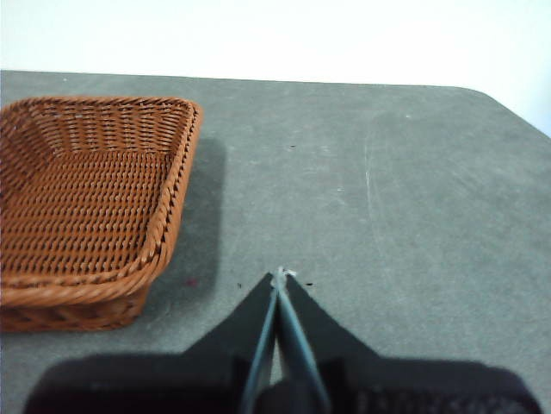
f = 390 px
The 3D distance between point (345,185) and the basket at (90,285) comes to 0.287 m.
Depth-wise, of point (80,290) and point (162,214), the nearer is point (80,290).
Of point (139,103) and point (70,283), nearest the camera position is point (70,283).
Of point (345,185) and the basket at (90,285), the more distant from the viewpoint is point (345,185).
